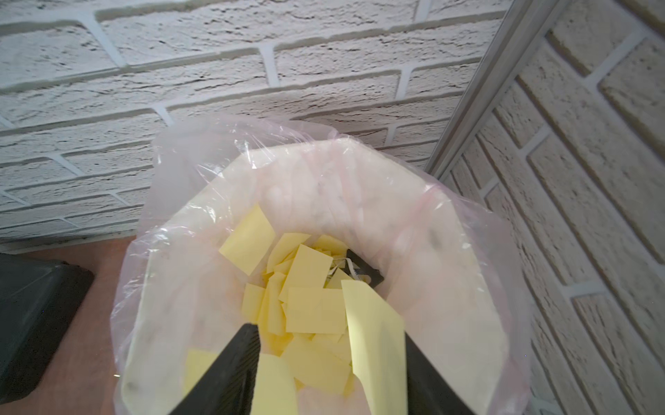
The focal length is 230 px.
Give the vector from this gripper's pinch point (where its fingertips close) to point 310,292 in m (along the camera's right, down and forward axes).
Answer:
(-0.016, 0.060, 0.215)

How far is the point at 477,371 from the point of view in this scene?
12.7 cm

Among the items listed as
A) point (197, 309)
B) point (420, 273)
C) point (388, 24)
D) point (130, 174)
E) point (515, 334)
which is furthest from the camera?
point (130, 174)

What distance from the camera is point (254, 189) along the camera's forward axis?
8.24 inches

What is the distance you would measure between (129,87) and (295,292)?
298 mm

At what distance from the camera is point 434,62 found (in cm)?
29.3

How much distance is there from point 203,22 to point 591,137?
15.01 inches

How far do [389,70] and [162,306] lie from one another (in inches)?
12.69

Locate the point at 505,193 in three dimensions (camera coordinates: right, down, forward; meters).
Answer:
(0.258, -0.013, 0.325)

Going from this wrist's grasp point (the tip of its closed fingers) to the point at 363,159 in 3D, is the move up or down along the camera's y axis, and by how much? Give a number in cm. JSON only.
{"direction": "up", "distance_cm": 8.6}

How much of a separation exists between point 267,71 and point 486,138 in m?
0.323

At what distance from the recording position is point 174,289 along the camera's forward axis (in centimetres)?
16.1

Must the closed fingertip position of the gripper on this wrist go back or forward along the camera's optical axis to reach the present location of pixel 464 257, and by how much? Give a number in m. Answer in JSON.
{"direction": "forward", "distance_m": 0.057}

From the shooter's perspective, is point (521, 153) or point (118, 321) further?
point (521, 153)

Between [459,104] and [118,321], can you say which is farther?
[459,104]

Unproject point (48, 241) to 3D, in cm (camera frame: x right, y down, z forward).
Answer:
(-59.6, 7.9, 50.6)

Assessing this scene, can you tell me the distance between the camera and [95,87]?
25.7 centimetres

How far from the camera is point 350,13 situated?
0.236m

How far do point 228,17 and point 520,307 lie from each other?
1.061 feet

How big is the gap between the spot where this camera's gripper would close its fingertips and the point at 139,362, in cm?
11.8

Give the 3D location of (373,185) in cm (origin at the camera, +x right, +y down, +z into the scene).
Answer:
(4.6, -1.5, 20.8)

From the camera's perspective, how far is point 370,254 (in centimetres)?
29.9

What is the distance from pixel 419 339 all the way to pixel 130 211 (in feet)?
1.774

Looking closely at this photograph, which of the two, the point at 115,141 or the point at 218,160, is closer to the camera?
the point at 218,160

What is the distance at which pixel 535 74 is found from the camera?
261mm

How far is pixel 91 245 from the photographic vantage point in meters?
0.496

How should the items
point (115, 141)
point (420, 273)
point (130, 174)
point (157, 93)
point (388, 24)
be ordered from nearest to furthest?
point (420, 273)
point (388, 24)
point (157, 93)
point (115, 141)
point (130, 174)
